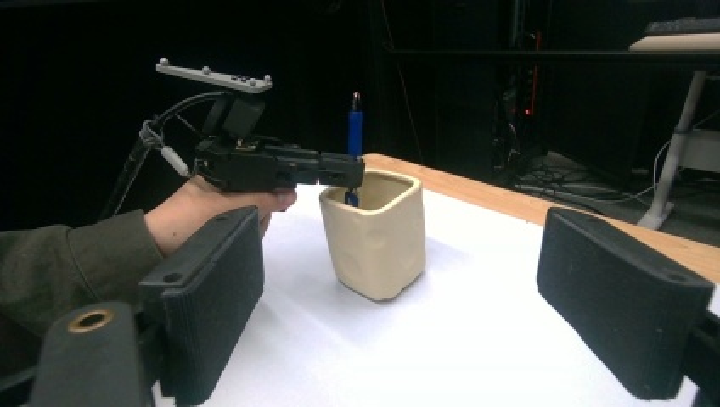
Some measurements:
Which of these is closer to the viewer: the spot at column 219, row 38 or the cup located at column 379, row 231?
The cup located at column 379, row 231.
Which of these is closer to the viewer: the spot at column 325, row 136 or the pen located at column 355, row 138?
The pen located at column 355, row 138.
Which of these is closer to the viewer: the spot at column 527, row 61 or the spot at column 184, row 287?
The spot at column 184, row 287.
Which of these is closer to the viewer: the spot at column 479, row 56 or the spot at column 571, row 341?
The spot at column 571, row 341.
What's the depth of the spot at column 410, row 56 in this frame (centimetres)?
136.7 cm.
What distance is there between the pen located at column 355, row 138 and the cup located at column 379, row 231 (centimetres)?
8.4 cm.
